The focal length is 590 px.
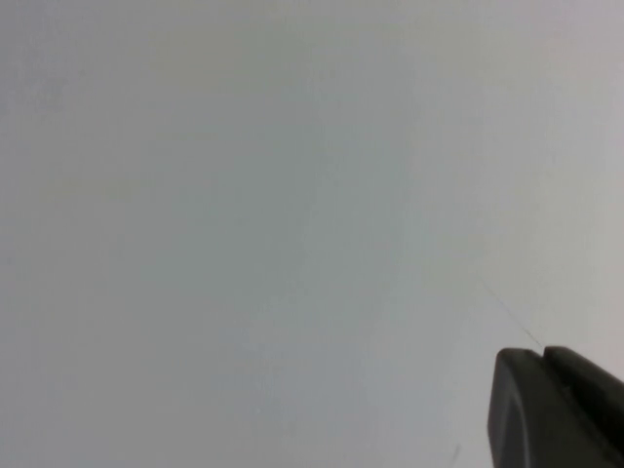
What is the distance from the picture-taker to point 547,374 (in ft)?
0.318

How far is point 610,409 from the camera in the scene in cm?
8.8

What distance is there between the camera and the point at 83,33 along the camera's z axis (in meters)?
0.391

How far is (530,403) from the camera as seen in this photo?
0.089 m

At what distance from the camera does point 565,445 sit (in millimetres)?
77

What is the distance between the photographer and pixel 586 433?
8.0 centimetres

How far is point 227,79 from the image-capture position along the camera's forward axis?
15.87 inches

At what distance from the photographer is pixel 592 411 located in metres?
0.090
